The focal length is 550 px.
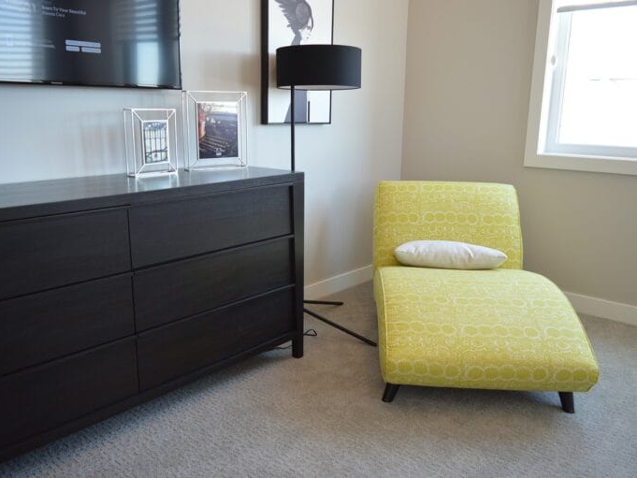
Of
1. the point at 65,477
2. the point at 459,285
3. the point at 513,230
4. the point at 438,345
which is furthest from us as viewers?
the point at 513,230

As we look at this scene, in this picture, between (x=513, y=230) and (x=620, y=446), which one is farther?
(x=513, y=230)

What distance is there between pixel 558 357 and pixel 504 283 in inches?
20.2

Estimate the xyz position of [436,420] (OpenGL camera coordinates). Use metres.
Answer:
(0.44, -0.68, -2.06)

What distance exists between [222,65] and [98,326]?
1.37m

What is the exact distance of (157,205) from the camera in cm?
187

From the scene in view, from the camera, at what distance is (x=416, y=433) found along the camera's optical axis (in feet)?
6.48

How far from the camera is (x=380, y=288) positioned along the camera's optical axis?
2.52 meters

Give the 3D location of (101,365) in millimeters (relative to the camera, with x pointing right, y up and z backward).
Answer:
(-719, -418, -1812)

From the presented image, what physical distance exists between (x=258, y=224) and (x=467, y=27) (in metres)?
2.05

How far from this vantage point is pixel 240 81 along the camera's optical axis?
2652 millimetres

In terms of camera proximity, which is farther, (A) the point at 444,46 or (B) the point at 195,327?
(A) the point at 444,46

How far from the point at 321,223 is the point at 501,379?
5.04 ft

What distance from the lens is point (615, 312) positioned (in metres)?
3.05

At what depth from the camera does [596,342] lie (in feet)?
9.03

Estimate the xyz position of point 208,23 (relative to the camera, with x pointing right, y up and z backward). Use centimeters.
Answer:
(-49, 96, -245)

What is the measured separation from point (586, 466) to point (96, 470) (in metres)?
1.60

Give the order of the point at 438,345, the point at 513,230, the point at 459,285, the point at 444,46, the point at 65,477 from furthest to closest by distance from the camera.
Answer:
the point at 444,46, the point at 513,230, the point at 459,285, the point at 438,345, the point at 65,477

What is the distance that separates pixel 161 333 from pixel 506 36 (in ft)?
8.52

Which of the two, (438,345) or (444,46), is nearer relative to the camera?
(438,345)

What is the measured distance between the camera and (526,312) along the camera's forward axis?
7.22ft

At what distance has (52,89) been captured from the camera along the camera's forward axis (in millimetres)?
1999

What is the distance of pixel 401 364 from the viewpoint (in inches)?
80.0
